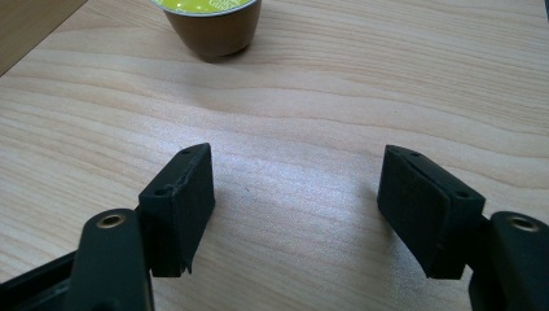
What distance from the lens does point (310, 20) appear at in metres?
0.157

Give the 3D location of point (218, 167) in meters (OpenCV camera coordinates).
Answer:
(-0.022, 0.005, 0.113)

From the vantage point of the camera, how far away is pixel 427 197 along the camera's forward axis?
0.219 ft

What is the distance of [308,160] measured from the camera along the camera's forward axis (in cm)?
11.5

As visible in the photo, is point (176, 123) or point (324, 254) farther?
point (176, 123)

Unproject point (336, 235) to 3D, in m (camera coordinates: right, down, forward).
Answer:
(0.022, 0.028, 0.100)

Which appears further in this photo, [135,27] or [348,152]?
[135,27]

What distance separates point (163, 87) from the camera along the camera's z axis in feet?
0.436

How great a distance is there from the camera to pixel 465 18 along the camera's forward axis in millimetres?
159

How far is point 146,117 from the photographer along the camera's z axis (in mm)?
124

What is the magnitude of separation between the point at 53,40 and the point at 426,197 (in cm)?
18.8

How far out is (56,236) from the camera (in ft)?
0.324

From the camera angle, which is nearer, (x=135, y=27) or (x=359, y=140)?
(x=359, y=140)

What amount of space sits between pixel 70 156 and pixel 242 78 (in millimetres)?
81

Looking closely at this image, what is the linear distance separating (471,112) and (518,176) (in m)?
0.033

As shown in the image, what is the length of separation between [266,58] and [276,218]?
8.2cm

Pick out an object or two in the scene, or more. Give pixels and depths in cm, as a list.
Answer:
- coffee pod (211, 22): 10.9 cm
- table (361, 83): 13.5 cm

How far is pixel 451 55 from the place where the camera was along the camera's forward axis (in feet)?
0.475
